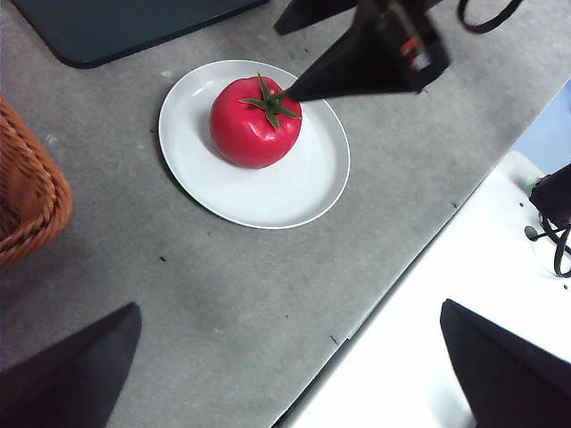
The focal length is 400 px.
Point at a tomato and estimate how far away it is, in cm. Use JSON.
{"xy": [254, 120], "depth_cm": 33.6}
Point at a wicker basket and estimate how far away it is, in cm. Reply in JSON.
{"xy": [34, 189], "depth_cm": 26.4}
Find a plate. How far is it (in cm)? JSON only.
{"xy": [284, 195], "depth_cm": 38.8}
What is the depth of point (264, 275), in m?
0.35
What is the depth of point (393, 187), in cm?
44.3
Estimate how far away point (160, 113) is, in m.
0.36
